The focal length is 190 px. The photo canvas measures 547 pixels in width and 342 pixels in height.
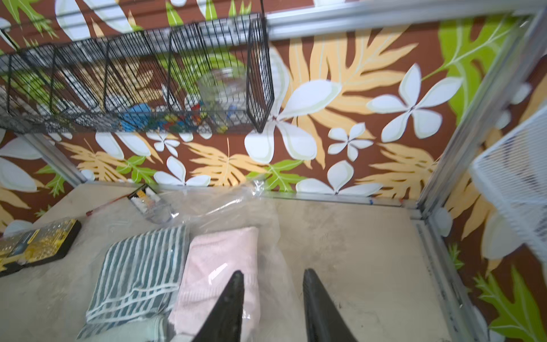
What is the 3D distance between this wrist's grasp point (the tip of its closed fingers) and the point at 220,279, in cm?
34.5

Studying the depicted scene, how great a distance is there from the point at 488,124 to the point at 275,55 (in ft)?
1.31

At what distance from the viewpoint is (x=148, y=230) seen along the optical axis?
0.54m

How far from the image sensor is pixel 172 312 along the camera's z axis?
35.8cm

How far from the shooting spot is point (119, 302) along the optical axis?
0.38 meters

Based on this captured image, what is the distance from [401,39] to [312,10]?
0.498 feet

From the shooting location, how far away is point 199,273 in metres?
0.40

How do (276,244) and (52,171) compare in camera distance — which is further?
(52,171)

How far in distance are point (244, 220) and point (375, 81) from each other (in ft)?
1.38

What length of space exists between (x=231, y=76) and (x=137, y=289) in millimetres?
442

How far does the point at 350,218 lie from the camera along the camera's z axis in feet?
1.59

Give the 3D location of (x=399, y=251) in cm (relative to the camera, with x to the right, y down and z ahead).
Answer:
(27.4, 16.4, 41.4)

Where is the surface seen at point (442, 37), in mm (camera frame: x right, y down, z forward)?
(266, -193, 298)

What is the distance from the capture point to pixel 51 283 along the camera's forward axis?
462 mm

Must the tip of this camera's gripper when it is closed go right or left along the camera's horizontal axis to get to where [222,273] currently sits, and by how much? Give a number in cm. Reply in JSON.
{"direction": "left", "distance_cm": 10.4}

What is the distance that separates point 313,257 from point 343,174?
21.2cm

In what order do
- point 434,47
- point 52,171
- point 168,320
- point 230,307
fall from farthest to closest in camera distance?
point 52,171, point 168,320, point 434,47, point 230,307

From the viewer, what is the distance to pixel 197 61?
381 mm

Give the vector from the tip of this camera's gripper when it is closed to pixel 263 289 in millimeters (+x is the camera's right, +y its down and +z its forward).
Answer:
(-18, 179, 302)

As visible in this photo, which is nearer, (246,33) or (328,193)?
(246,33)

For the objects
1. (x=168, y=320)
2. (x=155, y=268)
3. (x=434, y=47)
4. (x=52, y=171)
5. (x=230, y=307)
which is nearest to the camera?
(x=230, y=307)

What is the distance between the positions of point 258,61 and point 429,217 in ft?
1.76

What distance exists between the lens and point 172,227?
53.2cm

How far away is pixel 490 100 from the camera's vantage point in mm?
324

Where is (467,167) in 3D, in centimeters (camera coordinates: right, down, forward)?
(40.4, -0.6, 39.6)

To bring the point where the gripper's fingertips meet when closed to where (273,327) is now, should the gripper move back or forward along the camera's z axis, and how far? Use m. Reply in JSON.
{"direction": "forward", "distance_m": 0.254}
